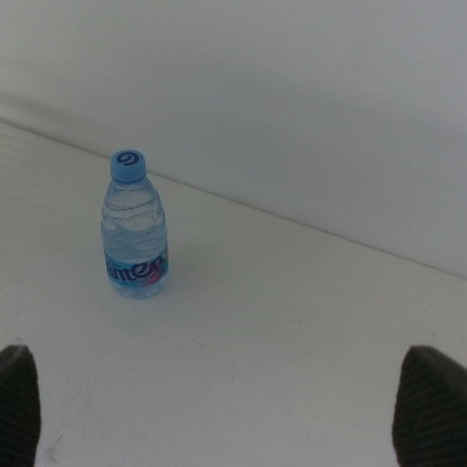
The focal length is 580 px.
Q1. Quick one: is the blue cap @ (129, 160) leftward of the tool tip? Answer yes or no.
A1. yes

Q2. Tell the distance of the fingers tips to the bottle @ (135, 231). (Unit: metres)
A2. roughly 0.440 m

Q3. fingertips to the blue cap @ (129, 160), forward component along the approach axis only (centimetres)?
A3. roughly 42.0 cm

